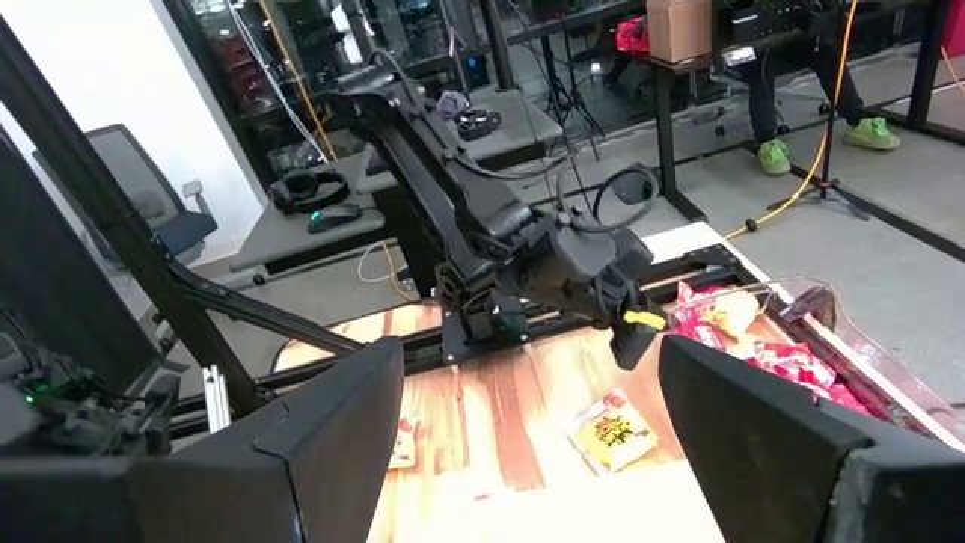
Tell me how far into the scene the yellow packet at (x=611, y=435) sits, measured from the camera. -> 53.8 cm
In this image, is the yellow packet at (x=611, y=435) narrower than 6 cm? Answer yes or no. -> no
